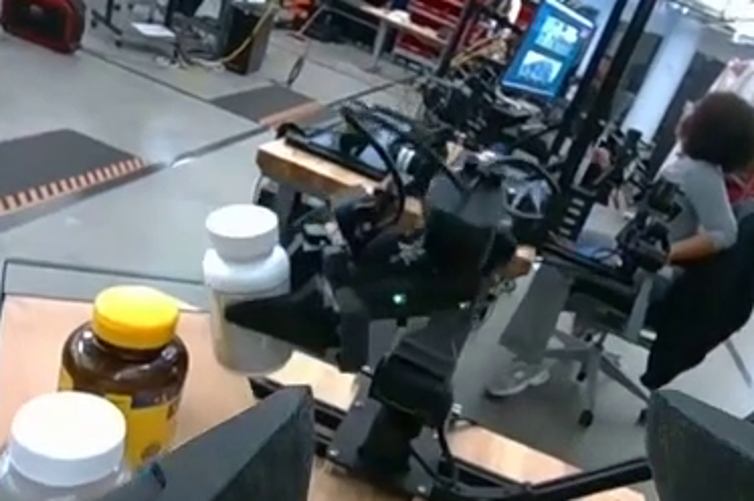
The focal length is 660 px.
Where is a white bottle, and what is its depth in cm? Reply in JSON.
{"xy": [243, 263], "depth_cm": 49.0}
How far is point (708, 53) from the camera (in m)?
4.834
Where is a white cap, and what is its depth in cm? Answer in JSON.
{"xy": [69, 425], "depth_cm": 31.6}
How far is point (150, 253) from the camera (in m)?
2.694
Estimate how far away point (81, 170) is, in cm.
314.2
